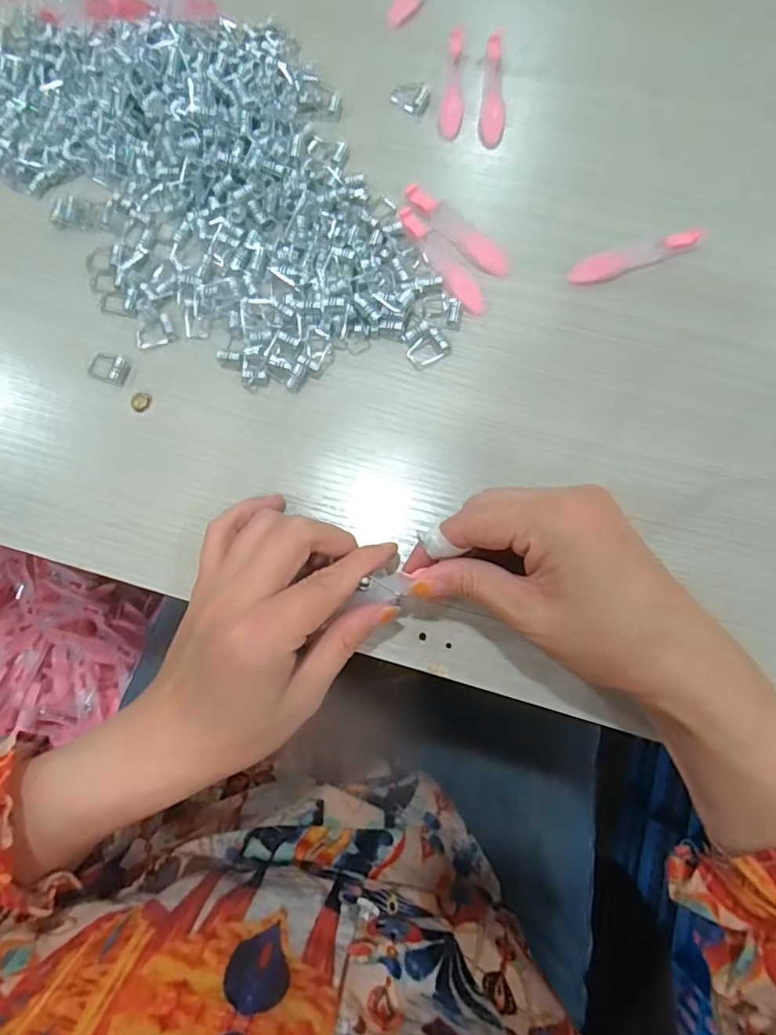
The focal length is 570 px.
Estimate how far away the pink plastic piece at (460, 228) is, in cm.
32.7
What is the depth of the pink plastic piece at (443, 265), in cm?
32.3
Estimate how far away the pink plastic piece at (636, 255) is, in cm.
32.2
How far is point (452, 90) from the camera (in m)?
0.35
